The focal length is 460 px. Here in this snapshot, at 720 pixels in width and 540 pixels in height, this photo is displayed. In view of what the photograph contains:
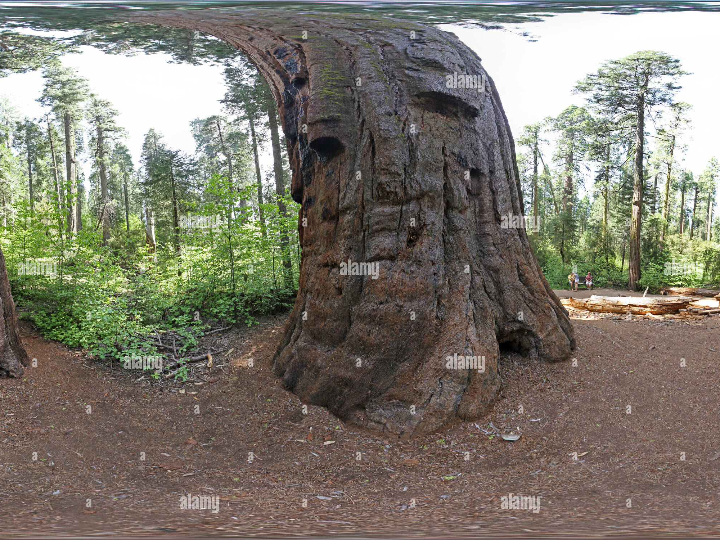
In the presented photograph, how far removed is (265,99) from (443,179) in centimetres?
585

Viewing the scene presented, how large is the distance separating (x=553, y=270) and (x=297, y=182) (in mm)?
13949

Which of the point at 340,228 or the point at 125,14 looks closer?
the point at 125,14

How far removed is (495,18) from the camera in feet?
7.30

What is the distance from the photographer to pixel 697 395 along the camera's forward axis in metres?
4.98

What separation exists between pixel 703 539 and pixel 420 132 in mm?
4580

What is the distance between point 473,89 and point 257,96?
4854 mm

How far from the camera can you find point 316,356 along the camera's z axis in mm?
5706

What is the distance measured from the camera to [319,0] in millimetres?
2167

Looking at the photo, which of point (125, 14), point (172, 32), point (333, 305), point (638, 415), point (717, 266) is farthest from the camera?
point (717, 266)

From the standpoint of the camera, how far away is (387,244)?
535 cm

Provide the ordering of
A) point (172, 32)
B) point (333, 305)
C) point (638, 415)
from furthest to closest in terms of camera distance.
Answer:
point (333, 305) → point (638, 415) → point (172, 32)

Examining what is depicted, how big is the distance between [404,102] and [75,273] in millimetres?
6017

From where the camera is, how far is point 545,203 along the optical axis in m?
12.0

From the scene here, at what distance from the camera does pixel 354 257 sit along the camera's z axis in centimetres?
560

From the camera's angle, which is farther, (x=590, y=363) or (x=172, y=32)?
(x=590, y=363)

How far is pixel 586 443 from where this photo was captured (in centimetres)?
430

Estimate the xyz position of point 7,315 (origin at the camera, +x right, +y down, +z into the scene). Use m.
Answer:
(-4.51, 0.58, 5.87)

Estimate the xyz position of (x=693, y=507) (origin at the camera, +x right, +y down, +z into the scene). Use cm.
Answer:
(188, 134, 259)

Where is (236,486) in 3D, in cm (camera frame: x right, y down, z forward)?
(-99, 173, 368)

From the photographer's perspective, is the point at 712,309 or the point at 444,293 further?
the point at 712,309

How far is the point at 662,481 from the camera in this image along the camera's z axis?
11.3ft

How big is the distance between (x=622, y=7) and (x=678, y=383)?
4.76 m
